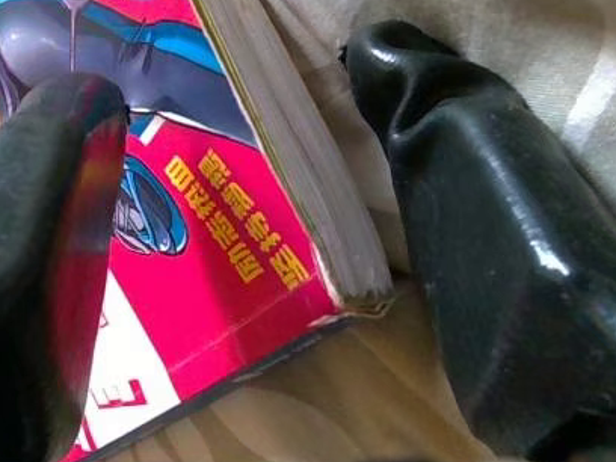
Checking: how far is the book seen at (71,47) from my camera right now? Write numbers in words.
One hundred twenty-nine millimetres.
Depth of point (367,249) from the viewer? Write numbers in words.
One hundred millimetres.
How long would a straight line from the book seen at (71,47) to point (335,197) be? Write numbers in words.
Seventy-four millimetres.
Find the depth of point (195,269). Write numbers in words.
One hundred nineteen millimetres.
From this vantage point, how far off is point (335,197)? Write numbers in words.
One hundred millimetres.
